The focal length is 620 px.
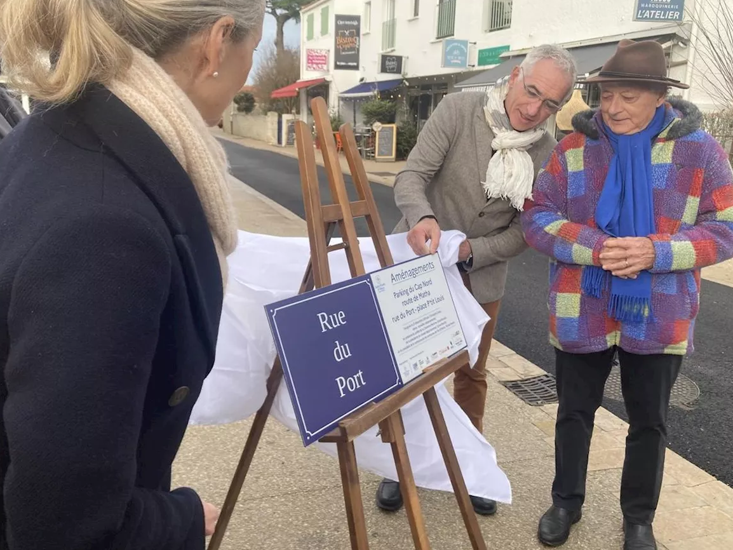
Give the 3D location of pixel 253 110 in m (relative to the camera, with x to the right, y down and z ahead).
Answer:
(-7.26, -10.56, 39.59)

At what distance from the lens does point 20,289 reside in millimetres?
830

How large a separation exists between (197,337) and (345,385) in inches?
26.4

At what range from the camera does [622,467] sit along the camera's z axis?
9.77 feet

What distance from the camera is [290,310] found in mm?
1547

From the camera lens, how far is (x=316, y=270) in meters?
1.87

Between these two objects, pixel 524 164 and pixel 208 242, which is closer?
pixel 208 242

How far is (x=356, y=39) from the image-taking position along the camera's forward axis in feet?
84.2

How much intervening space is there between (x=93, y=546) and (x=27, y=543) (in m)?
0.09

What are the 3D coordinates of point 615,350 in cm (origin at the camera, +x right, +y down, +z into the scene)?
(105, 32, 263)

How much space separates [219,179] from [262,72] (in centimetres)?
3989

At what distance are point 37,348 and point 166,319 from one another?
0.20 m

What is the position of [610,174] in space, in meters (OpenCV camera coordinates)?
(0.95, -0.39, 2.45)

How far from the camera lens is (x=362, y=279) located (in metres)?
1.74

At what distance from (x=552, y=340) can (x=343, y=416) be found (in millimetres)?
1371

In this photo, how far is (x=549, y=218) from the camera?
2.58 metres

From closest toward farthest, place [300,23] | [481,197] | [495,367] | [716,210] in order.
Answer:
[716,210], [481,197], [495,367], [300,23]

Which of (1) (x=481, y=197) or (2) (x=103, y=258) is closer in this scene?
(2) (x=103, y=258)

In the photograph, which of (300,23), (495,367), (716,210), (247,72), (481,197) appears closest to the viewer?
(247,72)

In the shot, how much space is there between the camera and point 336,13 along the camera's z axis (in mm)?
28214

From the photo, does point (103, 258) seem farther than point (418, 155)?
No

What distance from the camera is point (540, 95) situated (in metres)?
2.59

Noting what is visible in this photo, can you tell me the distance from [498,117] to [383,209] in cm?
892
